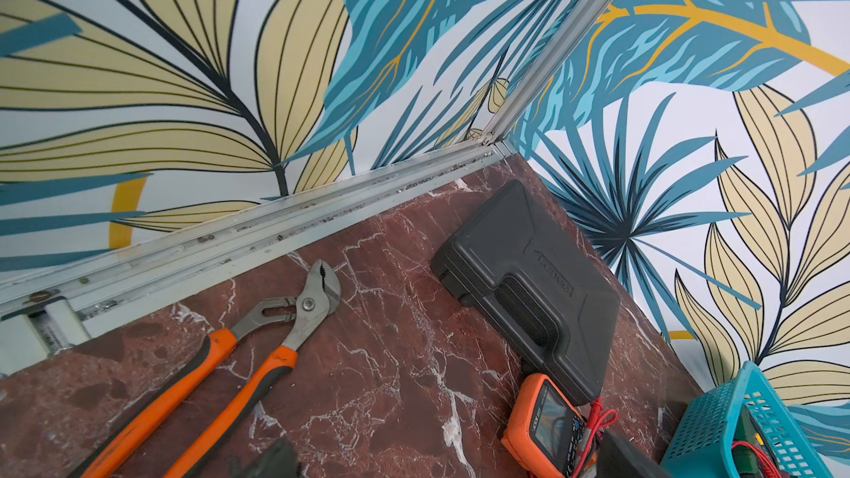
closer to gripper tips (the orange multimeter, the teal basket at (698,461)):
orange multimeter
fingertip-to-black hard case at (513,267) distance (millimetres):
278
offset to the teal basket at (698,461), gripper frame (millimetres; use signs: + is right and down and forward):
304, 278, 181
